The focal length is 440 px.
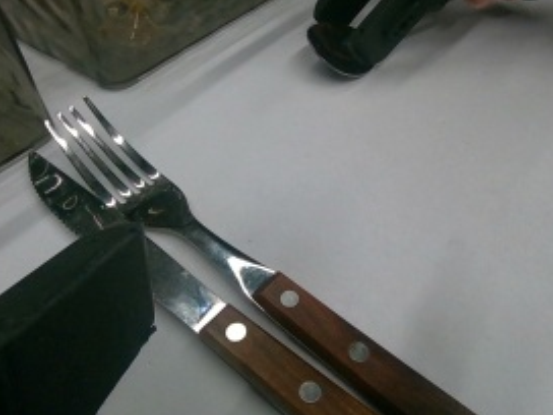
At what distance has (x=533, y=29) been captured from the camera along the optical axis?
27.2 centimetres

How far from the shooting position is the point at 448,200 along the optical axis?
0.179 metres

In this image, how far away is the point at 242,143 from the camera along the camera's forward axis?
198mm

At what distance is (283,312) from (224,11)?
0.595ft

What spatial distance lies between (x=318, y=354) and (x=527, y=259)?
9.2 centimetres

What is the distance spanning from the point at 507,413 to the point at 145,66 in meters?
0.210

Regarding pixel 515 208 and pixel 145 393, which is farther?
pixel 515 208

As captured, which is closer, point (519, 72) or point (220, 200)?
point (220, 200)

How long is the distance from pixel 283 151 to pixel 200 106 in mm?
48

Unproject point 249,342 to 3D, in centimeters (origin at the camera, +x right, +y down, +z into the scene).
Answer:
(-0.8, 3.9, 13.0)

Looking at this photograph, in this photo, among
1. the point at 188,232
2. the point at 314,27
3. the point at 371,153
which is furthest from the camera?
the point at 314,27

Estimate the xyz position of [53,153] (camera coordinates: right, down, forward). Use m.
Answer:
(-0.091, -0.022, 0.191)

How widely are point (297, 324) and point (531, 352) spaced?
7.9 cm

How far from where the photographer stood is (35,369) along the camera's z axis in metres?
0.061

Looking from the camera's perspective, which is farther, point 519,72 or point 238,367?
point 519,72

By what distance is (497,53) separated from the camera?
0.825 ft

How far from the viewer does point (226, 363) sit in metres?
0.132

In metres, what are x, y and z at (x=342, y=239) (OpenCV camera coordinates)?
(0.025, 0.012, 0.166)

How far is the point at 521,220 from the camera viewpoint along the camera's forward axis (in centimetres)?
17.2

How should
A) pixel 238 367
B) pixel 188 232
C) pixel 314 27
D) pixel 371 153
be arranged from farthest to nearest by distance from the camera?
pixel 314 27, pixel 371 153, pixel 188 232, pixel 238 367

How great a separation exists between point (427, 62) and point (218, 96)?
12.0 cm

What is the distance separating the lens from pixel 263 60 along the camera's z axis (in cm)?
23.9

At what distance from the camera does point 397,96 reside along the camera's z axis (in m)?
0.222
